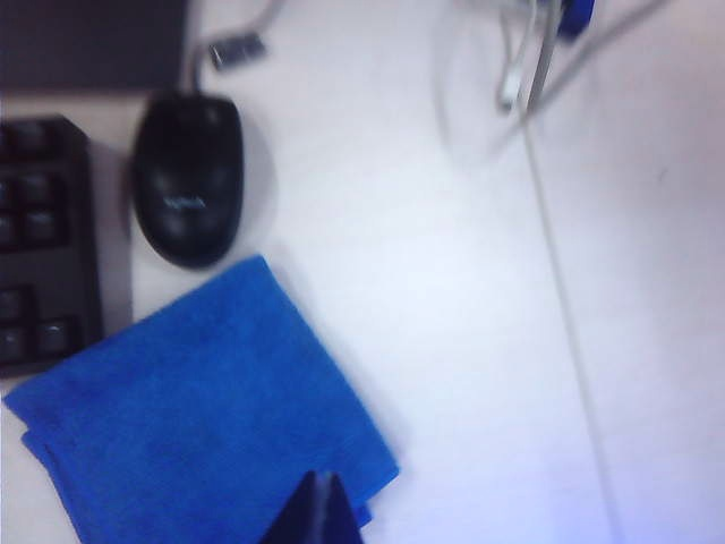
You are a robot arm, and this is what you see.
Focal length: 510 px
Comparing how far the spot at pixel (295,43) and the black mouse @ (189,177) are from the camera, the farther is the spot at pixel (295,43).
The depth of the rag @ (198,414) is 27.4 cm.
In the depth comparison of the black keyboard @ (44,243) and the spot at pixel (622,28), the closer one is the black keyboard @ (44,243).
